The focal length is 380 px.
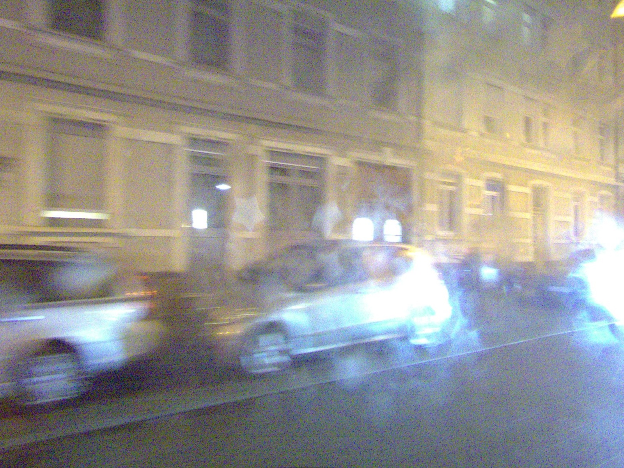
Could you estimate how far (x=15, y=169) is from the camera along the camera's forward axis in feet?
22.7

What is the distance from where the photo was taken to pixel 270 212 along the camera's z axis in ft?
33.2

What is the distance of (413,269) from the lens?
581 cm

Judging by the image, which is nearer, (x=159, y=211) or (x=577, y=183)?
(x=159, y=211)

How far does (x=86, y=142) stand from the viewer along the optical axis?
7.64m

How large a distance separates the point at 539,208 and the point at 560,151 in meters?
2.71

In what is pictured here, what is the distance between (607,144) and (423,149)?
500 inches

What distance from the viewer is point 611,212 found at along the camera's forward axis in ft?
62.3

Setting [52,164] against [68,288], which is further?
[52,164]

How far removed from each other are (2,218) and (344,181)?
7.63 metres

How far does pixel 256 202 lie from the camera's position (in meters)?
9.32

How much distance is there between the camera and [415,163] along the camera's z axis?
478 inches

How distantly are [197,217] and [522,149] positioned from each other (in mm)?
12852

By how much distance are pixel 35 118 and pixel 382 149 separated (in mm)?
8358

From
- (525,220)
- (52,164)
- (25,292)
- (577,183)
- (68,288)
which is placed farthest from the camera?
(577,183)

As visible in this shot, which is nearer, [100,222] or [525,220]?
[100,222]

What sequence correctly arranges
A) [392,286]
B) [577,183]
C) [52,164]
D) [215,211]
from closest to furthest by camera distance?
1. [392,286]
2. [52,164]
3. [215,211]
4. [577,183]

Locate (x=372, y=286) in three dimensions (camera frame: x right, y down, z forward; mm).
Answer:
(823, 698, 5283)

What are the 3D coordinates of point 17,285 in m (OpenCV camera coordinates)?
(-2.69, 0.45, 3.45)

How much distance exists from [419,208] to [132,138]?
830 centimetres

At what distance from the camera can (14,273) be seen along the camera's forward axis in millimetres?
3494

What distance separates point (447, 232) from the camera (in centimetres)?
1318

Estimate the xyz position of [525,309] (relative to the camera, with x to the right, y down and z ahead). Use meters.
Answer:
(4.83, 1.64, 8.75)
